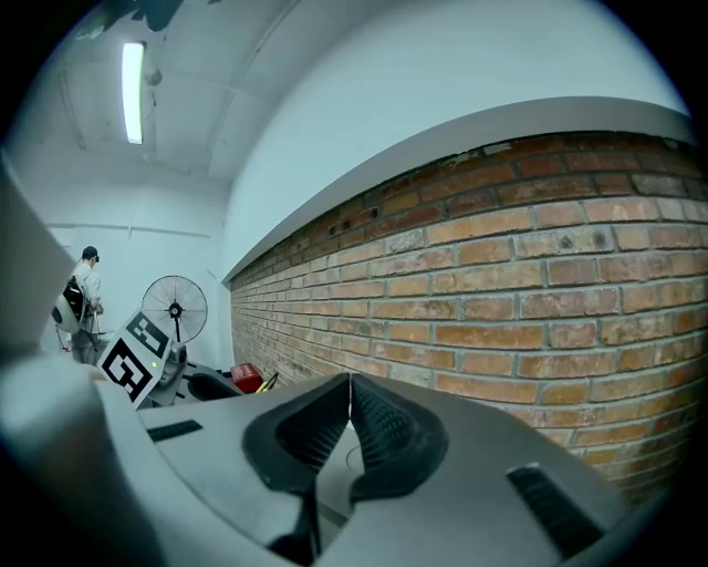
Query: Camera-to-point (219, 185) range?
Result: 196.0 cm.
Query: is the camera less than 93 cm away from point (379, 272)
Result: Yes.
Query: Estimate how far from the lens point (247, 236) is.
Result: 95.3 cm.
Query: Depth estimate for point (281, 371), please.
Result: 84.8 cm.
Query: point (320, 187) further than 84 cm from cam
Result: No.
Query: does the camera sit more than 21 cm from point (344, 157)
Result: Yes.
